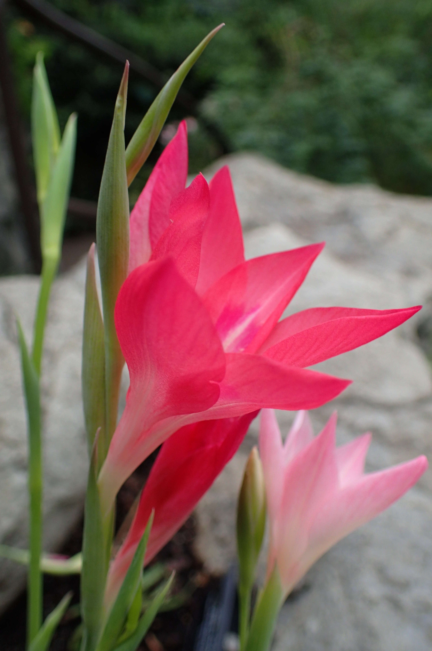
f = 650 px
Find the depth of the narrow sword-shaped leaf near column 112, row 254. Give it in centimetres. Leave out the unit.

13.1

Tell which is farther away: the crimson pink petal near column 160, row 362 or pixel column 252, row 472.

pixel column 252, row 472

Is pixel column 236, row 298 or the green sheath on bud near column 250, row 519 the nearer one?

pixel column 236, row 298

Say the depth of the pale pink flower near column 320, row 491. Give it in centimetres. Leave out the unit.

16.6

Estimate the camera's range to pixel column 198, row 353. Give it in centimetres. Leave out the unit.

11.1

